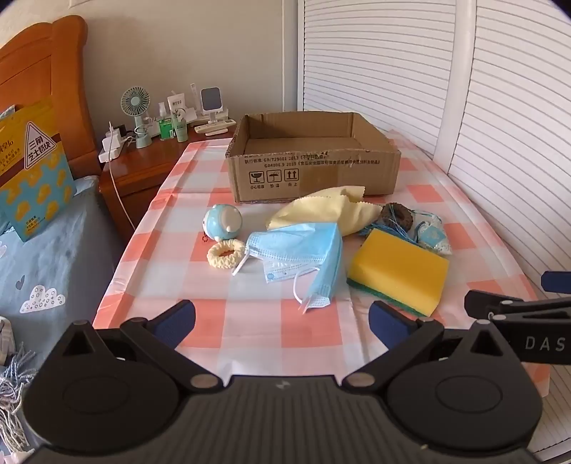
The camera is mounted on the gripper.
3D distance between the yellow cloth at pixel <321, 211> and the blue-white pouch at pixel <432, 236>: 14.4 centimetres
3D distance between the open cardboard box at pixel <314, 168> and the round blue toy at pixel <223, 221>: 14.7 centimetres
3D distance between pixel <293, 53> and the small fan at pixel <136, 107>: 67.7 centimetres
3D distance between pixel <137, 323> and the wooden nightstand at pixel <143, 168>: 67.7 centimetres
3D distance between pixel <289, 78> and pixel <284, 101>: 11.0 centimetres
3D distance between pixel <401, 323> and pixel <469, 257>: 27.0 centimetres
